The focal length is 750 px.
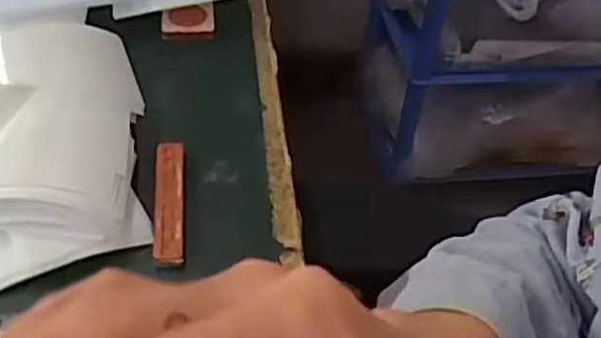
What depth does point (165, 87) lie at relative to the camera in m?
0.384

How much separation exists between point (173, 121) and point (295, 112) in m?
1.126

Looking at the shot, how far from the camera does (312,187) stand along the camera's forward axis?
53.2 centimetres

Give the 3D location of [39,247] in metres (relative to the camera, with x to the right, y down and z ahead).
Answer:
(-0.106, 0.032, 0.297)

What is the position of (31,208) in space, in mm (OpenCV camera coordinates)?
(-109, 16, 295)

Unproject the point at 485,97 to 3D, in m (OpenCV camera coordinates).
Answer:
(0.280, -0.108, 1.158)

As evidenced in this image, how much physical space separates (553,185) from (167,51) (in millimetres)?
1100

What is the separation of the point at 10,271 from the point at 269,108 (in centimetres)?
15.2

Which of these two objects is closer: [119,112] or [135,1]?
[119,112]

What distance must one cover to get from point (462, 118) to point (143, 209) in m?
0.903

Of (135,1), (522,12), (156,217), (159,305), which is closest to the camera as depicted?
(159,305)

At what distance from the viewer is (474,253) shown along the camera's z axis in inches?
12.98

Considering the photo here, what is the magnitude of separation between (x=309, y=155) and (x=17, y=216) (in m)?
1.276

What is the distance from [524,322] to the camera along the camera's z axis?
30.0cm

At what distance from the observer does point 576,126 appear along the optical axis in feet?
4.040

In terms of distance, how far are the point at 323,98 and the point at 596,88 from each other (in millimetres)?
501

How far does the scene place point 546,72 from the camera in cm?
114.2

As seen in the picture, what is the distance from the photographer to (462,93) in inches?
45.25

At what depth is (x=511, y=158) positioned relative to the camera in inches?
50.17

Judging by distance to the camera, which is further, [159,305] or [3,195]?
[3,195]

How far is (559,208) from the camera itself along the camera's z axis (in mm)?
359

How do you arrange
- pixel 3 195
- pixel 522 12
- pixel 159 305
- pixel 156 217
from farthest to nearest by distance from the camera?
pixel 522 12 > pixel 156 217 > pixel 3 195 > pixel 159 305

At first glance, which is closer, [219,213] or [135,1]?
[219,213]
